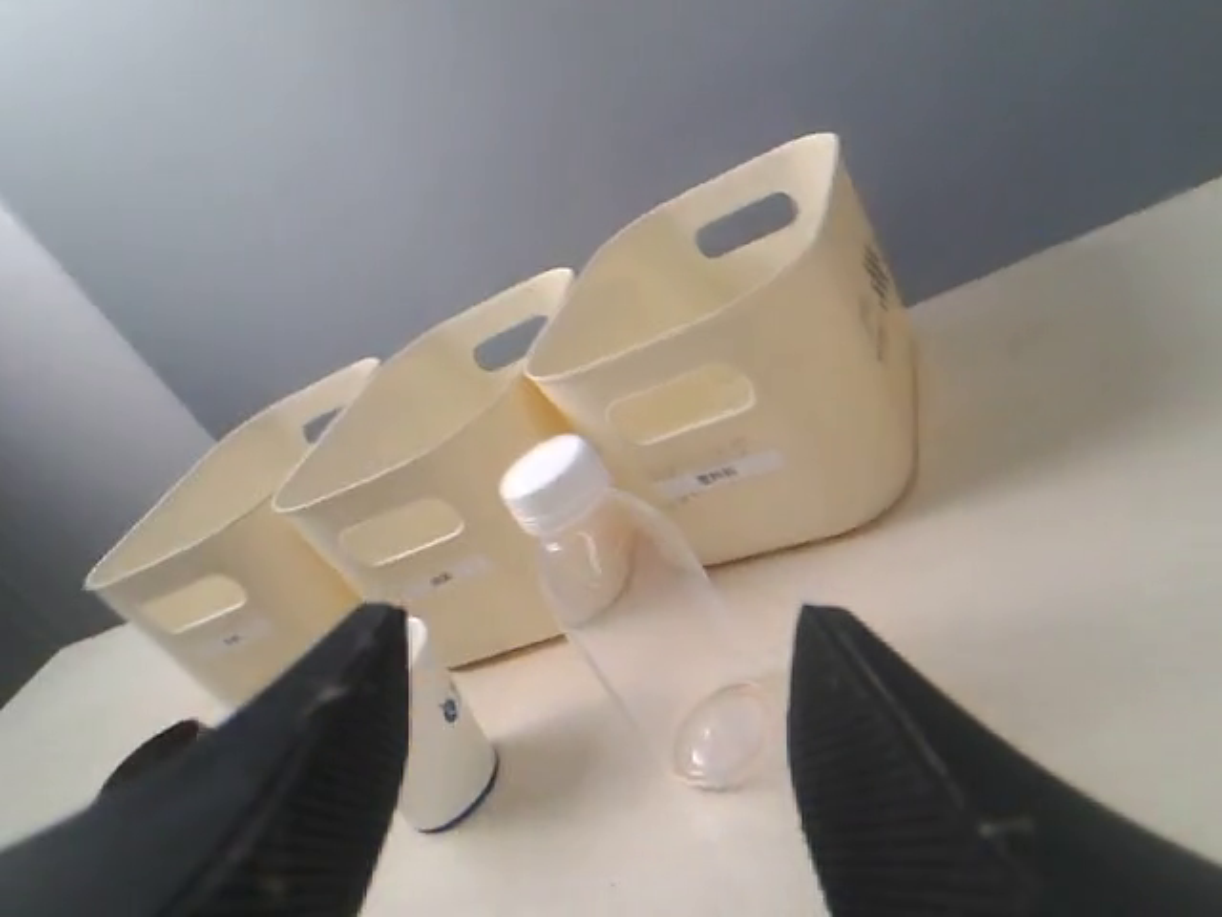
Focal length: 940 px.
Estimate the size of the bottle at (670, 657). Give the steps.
Physical size ≈ 16.5 cm
Opposite edges: (537, 448), (747, 778)
Apparent size = √((747 - 537)² + (778 - 448)²) = 391 px
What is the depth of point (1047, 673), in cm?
35.7
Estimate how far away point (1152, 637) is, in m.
0.346
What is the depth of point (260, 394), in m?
1.230
